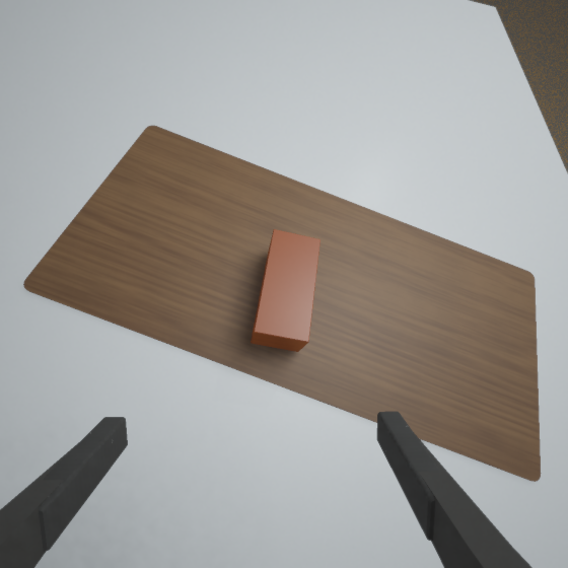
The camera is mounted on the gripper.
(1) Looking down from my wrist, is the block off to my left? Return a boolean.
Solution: False
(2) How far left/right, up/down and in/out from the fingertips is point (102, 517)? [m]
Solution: 0.128 left; 0.146 down; 0.115 forward
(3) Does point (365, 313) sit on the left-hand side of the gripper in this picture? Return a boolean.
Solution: False
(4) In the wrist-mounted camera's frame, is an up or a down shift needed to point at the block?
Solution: up
